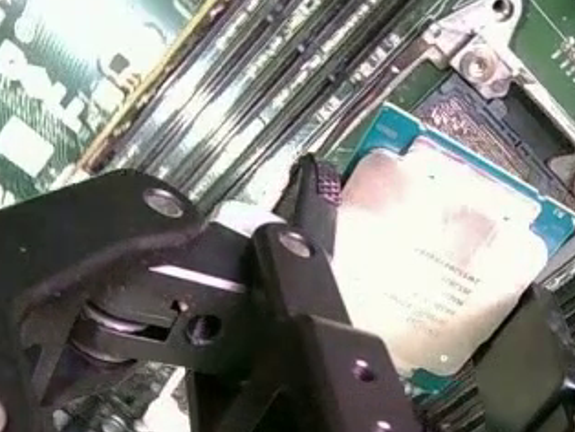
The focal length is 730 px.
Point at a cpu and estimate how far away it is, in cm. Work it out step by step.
Position in the image: (451, 268)
Endpoints: (338, 199), (513, 307)
Span in the image = √((513 - 338)² + (307 - 199)²) = 206 px
True span ≈ 4.4 cm
Distance = focal length · true span / span in the image = 730 · 4.4 / 206 = 15.6 cm
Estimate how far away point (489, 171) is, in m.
0.146
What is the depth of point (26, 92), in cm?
19.3
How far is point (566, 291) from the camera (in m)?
0.217
